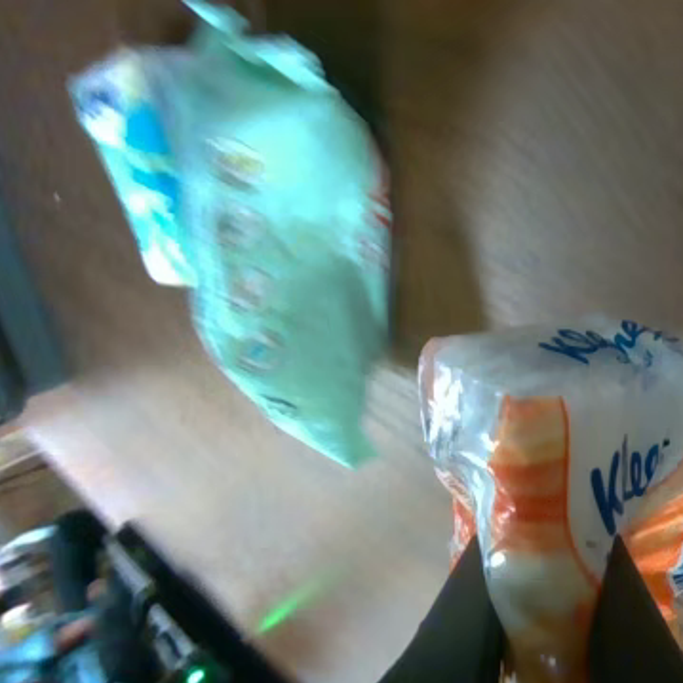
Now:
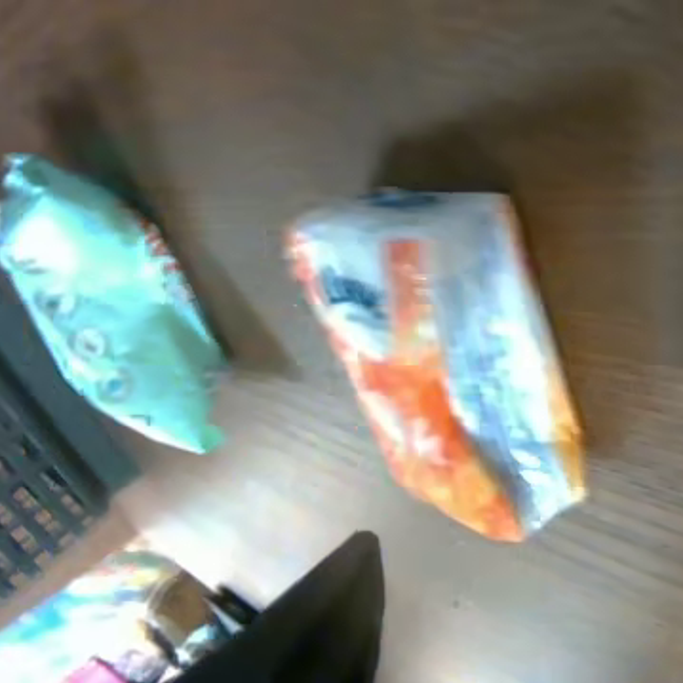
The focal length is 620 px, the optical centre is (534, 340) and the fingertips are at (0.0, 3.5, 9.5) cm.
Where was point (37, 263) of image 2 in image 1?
[251, 176]
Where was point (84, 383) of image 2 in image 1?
[221, 337]
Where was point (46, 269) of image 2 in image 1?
[256, 188]
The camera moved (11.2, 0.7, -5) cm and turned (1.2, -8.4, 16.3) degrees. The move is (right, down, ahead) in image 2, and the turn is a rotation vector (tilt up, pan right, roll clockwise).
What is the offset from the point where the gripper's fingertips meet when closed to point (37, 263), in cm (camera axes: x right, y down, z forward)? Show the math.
Match in image 1: (251, 176)
Lens distortion: small
Corrected for the turn = (251, 176) rotated by (-1.2, 8.4, -16.3) degrees = (324, 267)
Shift in x = 324 - 37 = 287 px
Pixels from centre = 324 - 534 = -210 px
Depth = (focal length × move right - pixels from centre × move ahead) / shift = (620 × 11.2 - (-210) × (-5)) / 287 = (6944 - 1050) / 287 = 5894 / 287 = 20.5 cm
Right of the camera ≈ -16.7 cm
Down from the camera ≈ -2.6 cm
Offset = (right, down, depth) - fingertips = (-16.7, -2.6, 20.5) - (0.0, 3.5, 9.5) = (-16.7, -6.1, 11.0) cm
Between the fingers? no
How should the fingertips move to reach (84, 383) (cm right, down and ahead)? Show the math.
Match in image 1: (221, 337)
Lens distortion: small
Corrected for the turn = (221, 337) rotated by (-1.2, 8.4, -16.3) degrees = (339, 420)
Shift in x = 339 - 84 = 255 px
Pixels from centre = 339 - 534 = -195 px
Depth = (focal length × move right - pixels from centre × move ahead) / shift = (620 × 11.2 - (-195) × (-5)) / 255 = (6944 - 975) / 255 = 5969 / 255 = 23.4 cm
Right of the camera ≈ -17.2 cm
Down from the camera ≈ 1.6 cm
Offset = (right, down, depth) - fingertips = (-17.2, 1.6, 23.4) - (0.0, 3.5, 9.5) = (-17.2, -1.9, 13.9) cm
Between the fingers? no
